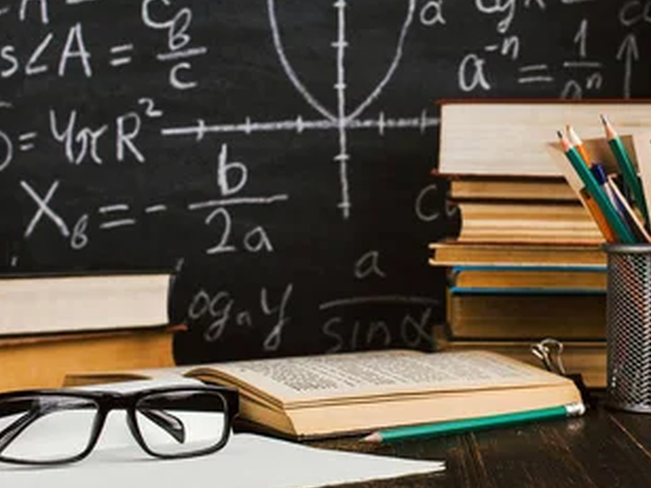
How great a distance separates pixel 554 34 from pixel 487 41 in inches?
3.3

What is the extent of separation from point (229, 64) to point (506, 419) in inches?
29.5

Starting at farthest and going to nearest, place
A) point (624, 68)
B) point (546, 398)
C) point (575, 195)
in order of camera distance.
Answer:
point (624, 68) > point (575, 195) > point (546, 398)

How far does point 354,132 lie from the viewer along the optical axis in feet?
5.45

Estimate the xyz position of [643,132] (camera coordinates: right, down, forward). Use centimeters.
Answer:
(28, -10, 116)

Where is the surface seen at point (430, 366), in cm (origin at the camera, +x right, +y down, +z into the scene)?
(9, 10, 115)

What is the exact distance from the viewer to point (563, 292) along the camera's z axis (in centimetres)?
131

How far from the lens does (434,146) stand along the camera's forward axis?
1655 millimetres

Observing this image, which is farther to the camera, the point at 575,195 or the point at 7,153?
the point at 7,153

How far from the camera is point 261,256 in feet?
5.49

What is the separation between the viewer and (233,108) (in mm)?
1674

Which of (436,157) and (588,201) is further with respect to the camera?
(436,157)

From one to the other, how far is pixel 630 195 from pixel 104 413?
0.52 meters

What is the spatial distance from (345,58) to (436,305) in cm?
32

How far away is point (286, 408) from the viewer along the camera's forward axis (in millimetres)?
998

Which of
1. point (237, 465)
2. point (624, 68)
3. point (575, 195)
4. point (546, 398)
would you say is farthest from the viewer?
point (624, 68)

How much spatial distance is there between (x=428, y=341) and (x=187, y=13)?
503mm

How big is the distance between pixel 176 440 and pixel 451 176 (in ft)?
1.59

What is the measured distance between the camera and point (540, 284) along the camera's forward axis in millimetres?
1313

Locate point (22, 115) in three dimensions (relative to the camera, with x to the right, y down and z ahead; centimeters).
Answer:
(-38, -16, 170)

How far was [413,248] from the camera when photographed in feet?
5.45

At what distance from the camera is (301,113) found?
5.47 ft

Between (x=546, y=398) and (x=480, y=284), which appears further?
(x=480, y=284)
